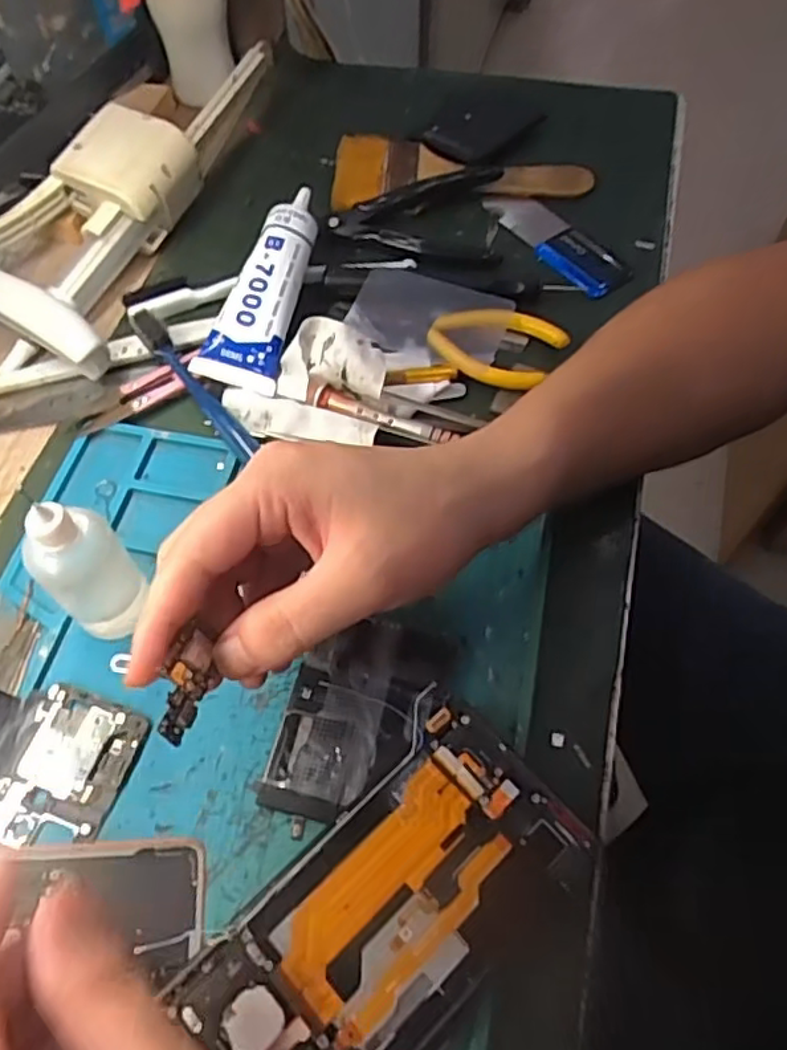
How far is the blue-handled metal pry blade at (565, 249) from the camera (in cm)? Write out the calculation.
Endpoints: (488, 198), (616, 288)
Actual span ≈ 9.6 cm
Span in the image = √((616 - 488)² + (288 - 198)²) = 156 px
Focal length ≈ 740 px
Depth = focal length × actual span / span in the image = 740 × 9.6 / 156 = 45.5 cm
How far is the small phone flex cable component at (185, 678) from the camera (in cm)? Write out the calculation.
Endpoints: (212, 645), (157, 730)
Actual span ≈ 3.3 cm
Span in the image = √((212 - 157)² + (730 - 645)²) = 101 px
Depth = focal length × actual span / span in the image = 740 × 3.3 / 101 = 24.2 cm
